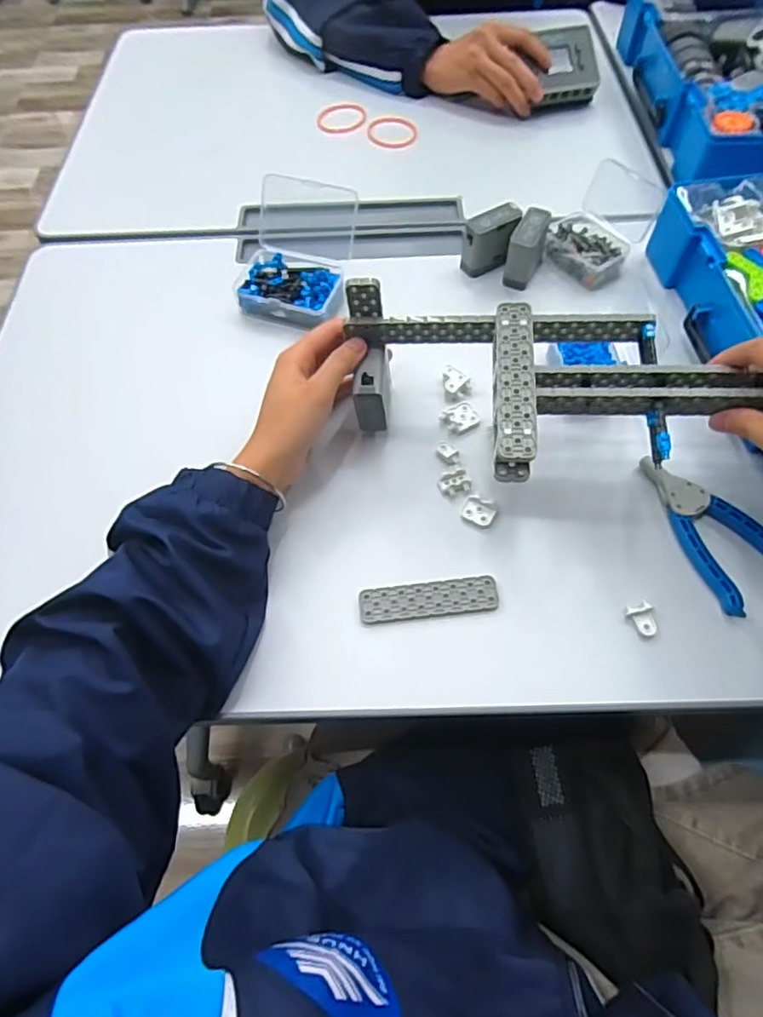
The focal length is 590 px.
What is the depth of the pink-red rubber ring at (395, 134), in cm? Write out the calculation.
Opposite edges: (366, 133), (418, 133)
Actual size ~ 6.4 cm
Apparent size = 418 - 366 = 52 px
Depth = focal length * actual size / apparent size = 590 * 6.4 / 52 = 72.6 cm
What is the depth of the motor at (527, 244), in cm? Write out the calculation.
Opposite edges: (535, 207), (515, 290)
Actual size ~ 8.2 cm
Apparent size = sqrt((535 - 515)**2 + (290 - 207)**2) = 85 px
Depth = focal length * actual size / apparent size = 590 * 8.2 / 85 = 56.9 cm
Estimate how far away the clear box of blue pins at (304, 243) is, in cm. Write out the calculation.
Opposite edges: (320, 182), (286, 324)
Actual size ~ 13.8 cm
Apparent size = sqrt((320 - 286)**2 + (324 - 182)**2) = 146 px
Depth = focal length * actual size / apparent size = 590 * 13.8 / 146 = 55.8 cm
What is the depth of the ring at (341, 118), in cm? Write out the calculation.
Opposite edges: (316, 123), (367, 116)
Actual size ~ 6.5 cm
Apparent size = sqrt((367 - 316)**2 + (123 - 116)**2) = 51 px
Depth = focal length * actual size / apparent size = 590 * 6.5 / 51 = 75.2 cm
